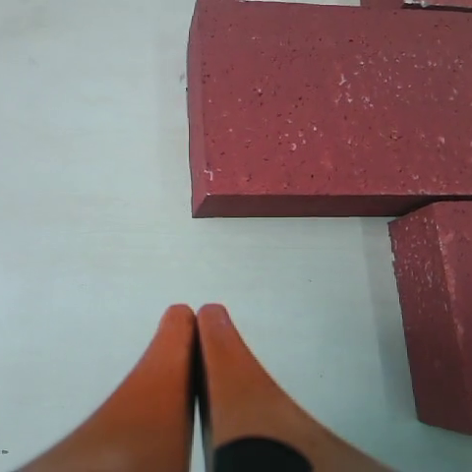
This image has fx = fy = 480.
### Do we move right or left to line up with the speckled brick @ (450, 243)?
right

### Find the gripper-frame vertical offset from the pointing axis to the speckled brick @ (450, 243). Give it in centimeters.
down 3.5 cm

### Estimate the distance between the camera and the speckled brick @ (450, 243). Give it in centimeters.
roughly 26.2 cm

